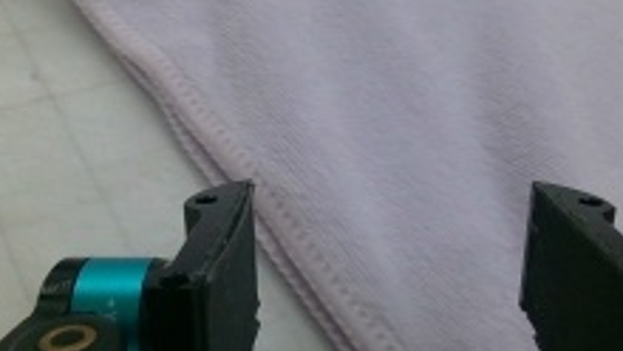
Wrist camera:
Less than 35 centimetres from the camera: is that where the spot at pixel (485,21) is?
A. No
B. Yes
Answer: B
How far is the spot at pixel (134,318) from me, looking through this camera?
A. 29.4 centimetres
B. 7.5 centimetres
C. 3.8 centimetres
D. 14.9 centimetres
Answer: B
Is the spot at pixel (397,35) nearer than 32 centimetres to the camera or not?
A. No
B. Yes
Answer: B
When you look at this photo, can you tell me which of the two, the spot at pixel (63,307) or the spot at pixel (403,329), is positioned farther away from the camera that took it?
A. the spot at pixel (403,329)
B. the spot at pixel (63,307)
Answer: A
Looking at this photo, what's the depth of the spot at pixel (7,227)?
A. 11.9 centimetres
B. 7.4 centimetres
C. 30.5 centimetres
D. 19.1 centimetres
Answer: A
